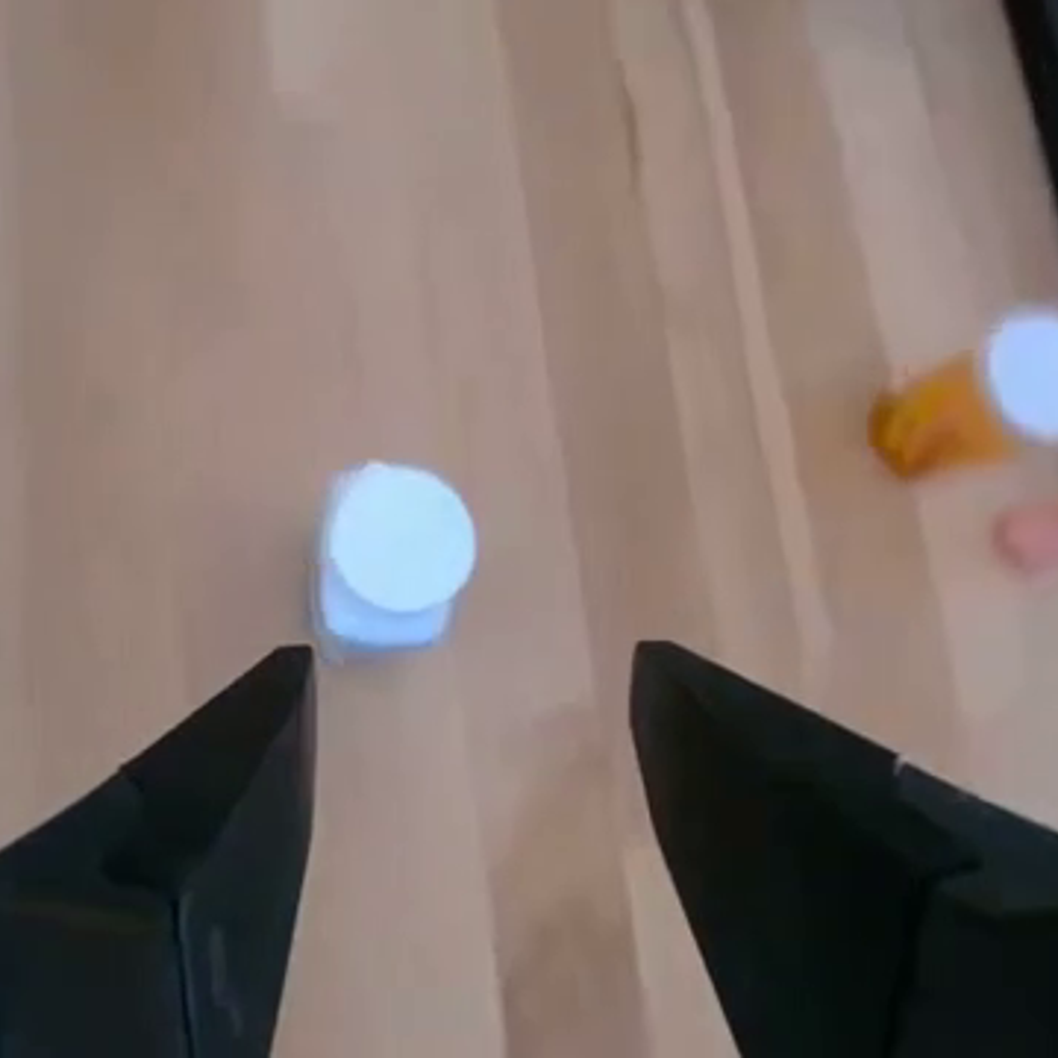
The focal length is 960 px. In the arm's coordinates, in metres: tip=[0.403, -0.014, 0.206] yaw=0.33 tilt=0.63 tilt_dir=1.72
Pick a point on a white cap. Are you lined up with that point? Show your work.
White cap: at (1047, 365)
Going straight down, the gripper lands at: (337, 744)
Offset right in the picture ≈ 0.228 m
Offset up in the picture ≈ 0.122 m
Picture right, in the arm's axes = (cos(yaw), sin(yaw)) = (cos(0.33), sin(0.33)) = (0.946, 0.324)
Picture up, in the arm's axes = (-sin(yaw), cos(yaw)) = (-0.324, 0.946)
Move = offset right · picture right + offset up · picture up = 0.228 · (0.946, 0.324) + 0.122 · (-0.324, 0.946) = (0.176, 0.189) m
Target = tip + move = (0.403, -0.014) + (0.176, 0.189) = (0.579, 0.175) m
Distance to move = √(0.176² + 0.189²) = 0.258 m
Lined up (within 0.02 m)? 0.258 ≥ 0.02, so no
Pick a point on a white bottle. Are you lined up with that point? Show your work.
White bottle: at (395, 530)
Going straight down, the gripper lands at: (337, 744)
Offset right in the picture ≈ 0.009 m
Offset up in the picture ≈ 0.053 m
Picture right, in the arm's axes = (cos(yaw), sin(yaw)) = (cos(0.33), sin(0.33)) = (0.946, 0.324)
Picture up, in the arm's axes = (-sin(yaw), cos(yaw)) = (-0.324, 0.946)
Move = offset right · picture right + offset up · picture up = 0.009 · (0.946, 0.324) + 0.053 · (-0.324, 0.946) = (-0.009, 0.053) m
Target = tip + move = (0.403, -0.014) + (-0.009, 0.053) = (0.394, 0.039) m
Distance to move = √((-0.009)² + 0.053²) = 0.054 m
Lined up (within 0.02 m)? 0.054 ≥ 0.02, so no
